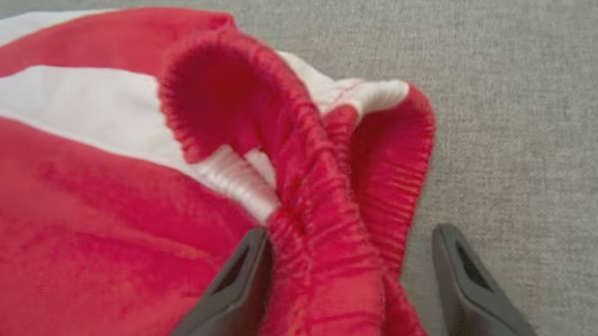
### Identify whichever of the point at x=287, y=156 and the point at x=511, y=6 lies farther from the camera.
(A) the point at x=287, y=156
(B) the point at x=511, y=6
B

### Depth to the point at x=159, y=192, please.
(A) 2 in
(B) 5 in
B

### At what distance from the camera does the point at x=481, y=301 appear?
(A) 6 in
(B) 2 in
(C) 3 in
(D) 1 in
C

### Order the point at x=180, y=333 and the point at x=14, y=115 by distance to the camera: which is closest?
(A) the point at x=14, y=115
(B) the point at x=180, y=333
B

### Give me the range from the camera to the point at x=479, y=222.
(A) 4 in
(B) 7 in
A

